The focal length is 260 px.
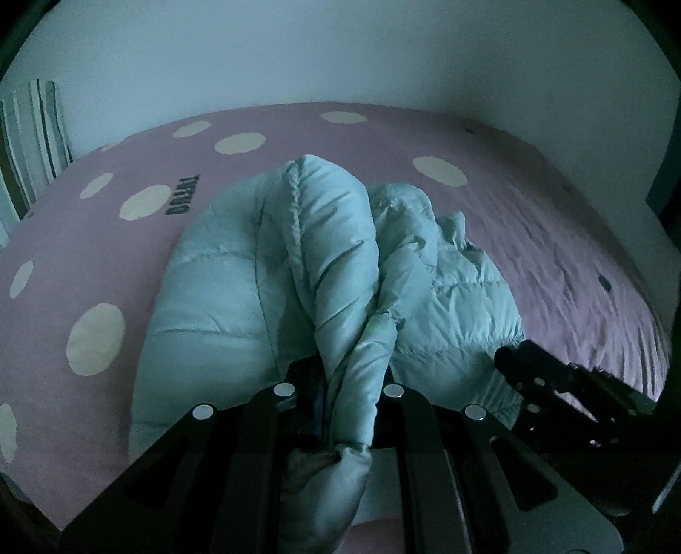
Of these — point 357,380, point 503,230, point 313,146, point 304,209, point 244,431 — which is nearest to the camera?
point 244,431

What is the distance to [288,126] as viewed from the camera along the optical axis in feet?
1.63

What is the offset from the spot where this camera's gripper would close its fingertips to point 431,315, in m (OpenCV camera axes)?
(0.054, -0.013, 0.015)

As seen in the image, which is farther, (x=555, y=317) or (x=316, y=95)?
(x=316, y=95)

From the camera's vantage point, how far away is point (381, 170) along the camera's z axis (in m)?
0.39

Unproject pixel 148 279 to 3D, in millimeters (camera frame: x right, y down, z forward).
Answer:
(-213, 1, 238)

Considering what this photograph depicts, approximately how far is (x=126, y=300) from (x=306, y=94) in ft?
2.28

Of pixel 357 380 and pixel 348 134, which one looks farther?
pixel 348 134

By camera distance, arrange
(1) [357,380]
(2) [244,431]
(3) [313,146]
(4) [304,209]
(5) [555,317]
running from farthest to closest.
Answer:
(3) [313,146], (5) [555,317], (4) [304,209], (1) [357,380], (2) [244,431]

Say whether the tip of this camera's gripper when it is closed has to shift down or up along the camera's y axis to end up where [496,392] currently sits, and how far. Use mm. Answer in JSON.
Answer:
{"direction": "down", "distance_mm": 37}

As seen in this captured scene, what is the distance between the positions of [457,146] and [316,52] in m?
0.46

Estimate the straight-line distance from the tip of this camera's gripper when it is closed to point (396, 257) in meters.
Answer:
0.05

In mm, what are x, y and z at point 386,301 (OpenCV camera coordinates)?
(22, 11, 120)

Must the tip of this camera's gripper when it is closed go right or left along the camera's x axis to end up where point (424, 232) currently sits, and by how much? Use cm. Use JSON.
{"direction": "right", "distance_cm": 4.9}

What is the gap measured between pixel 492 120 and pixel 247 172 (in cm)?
86.7

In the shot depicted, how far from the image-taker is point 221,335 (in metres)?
0.12

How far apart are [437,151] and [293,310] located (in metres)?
0.49

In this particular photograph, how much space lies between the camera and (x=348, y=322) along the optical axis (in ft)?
0.35

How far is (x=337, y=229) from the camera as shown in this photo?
0.412 ft

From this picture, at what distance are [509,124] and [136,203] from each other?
1133mm

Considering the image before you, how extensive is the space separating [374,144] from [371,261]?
421mm

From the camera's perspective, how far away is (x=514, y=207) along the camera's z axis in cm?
37.6

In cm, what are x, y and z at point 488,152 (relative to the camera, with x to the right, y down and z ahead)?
(38.3, -32.1, 53.8)

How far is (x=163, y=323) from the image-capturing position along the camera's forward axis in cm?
12.8

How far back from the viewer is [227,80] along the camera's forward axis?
0.54m

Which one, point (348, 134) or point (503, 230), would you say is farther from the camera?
point (348, 134)

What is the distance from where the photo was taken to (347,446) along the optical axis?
2.80 inches
